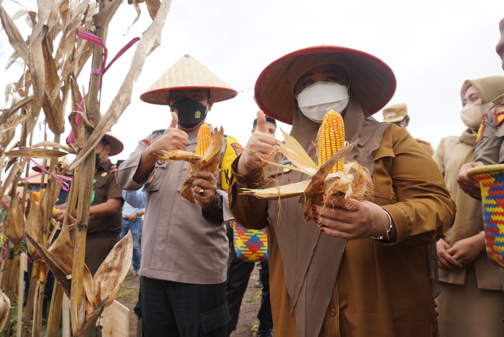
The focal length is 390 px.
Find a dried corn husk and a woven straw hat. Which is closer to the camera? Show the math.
Dried corn husk: at (317, 179), depth ≈ 84.7 cm
Woven straw hat: at (305, 59), depth ≈ 123.6 cm
Comparison: 84.7 < 123.6
Answer: dried corn husk
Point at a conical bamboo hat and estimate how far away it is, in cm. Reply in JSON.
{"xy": [186, 80], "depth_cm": 155.9}
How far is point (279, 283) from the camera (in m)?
1.109
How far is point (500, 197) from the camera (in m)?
0.921
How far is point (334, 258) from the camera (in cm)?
100.4
